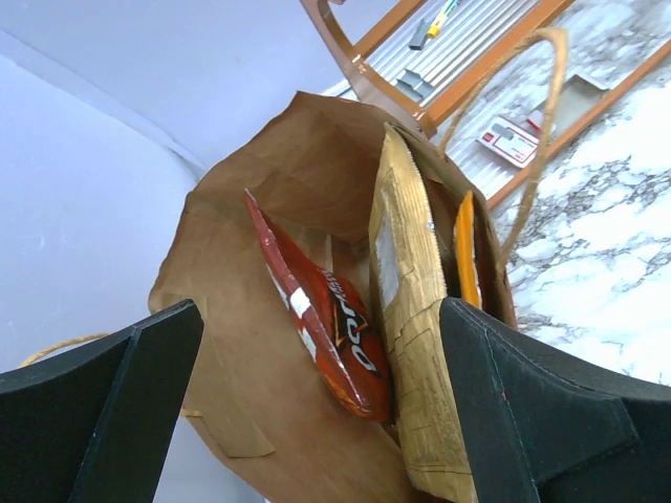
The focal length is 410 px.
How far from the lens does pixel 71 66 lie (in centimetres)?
50.8

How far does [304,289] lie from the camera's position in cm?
25.7

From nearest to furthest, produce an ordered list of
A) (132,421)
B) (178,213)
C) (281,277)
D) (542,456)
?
(542,456) < (132,421) < (281,277) < (178,213)

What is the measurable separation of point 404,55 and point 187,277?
0.291 meters

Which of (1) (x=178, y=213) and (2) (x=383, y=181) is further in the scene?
(1) (x=178, y=213)

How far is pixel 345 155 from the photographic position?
0.343m

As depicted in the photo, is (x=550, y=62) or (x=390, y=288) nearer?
(x=390, y=288)

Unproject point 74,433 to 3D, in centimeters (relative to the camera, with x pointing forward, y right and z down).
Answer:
(7.8, -5.1, 3.4)

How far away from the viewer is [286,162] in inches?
12.95

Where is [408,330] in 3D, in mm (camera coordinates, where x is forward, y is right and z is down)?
(238, 40, 43)

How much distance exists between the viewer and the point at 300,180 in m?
0.353

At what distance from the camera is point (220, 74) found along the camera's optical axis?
1.903 ft

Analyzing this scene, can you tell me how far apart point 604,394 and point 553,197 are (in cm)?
43.8

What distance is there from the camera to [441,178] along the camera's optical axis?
240mm

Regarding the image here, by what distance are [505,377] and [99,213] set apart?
0.500 metres

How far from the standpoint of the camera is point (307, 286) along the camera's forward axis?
272 mm

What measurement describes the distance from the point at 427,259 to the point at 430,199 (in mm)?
43
